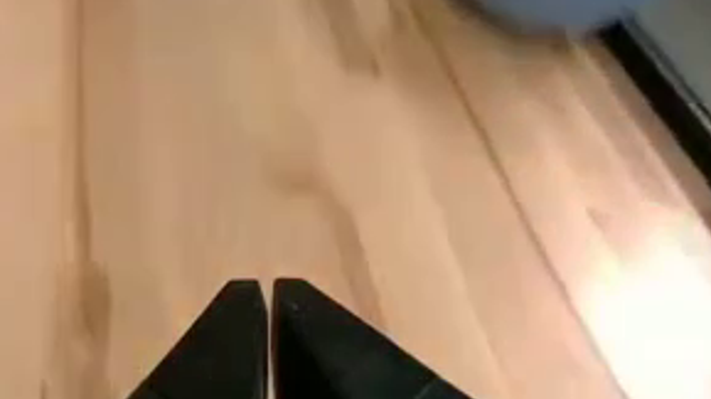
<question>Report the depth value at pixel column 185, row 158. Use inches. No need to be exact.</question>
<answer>14 in</answer>
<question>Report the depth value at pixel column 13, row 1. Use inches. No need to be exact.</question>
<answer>15 in</answer>
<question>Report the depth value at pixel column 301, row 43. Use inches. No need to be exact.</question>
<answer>17 in</answer>
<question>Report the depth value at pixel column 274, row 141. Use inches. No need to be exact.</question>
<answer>15 in</answer>
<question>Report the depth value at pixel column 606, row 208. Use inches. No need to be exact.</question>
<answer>17 in</answer>
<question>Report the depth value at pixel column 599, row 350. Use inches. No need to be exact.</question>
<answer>14 in</answer>
